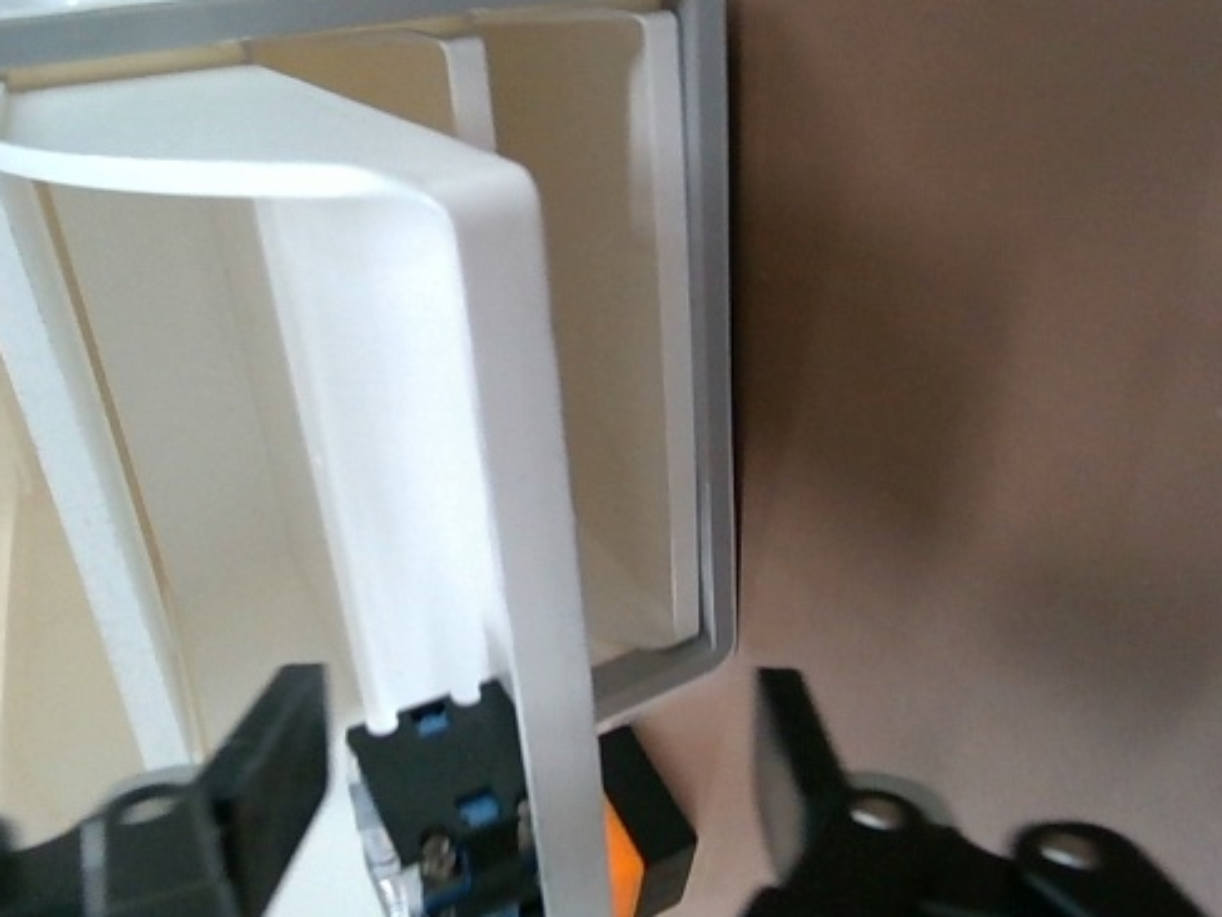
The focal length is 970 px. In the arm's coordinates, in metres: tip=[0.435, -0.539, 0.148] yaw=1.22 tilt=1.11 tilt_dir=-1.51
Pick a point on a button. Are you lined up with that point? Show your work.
Button: pixel (454, 828)
Spot straight below the gripper: (1120, 491)
Error right in the picture ≈ -0.004 m
Error up in the picture ≈ -0.016 m
Picture right, in the arm's axes = (cos(yaw), sin(yaw)) = (cos(1.22), sin(1.22)) = (0.344, 0.939)
Picture up, in the arm's axes = (-sin(yaw), cos(yaw)) = (-0.939, 0.344)
Move = error right × picture right + error up × picture up = -0.004 × (0.344, 0.939) + (-0.016) × (-0.939, 0.344) = (0.014, -0.009) m
New position = tip + move = (0.435, -0.539) + (0.014, -0.009) = (0.449, -0.548) m
Length of the move = √(0.014² + (-0.009)²) = 0.017 m
Lined up (within 0.02 m)? 0.017 < 0.02, so yes
